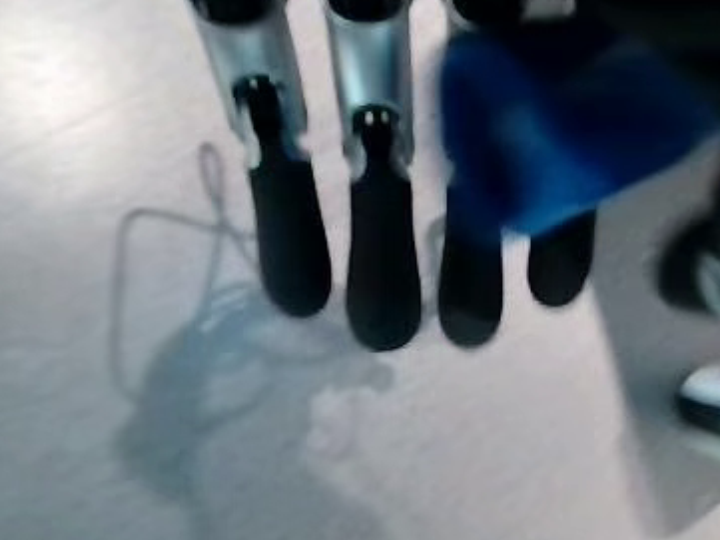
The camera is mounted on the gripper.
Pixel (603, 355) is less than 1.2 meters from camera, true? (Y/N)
Y

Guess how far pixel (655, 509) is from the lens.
Approximately 0.528 meters

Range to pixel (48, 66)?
Approximately 0.401 meters

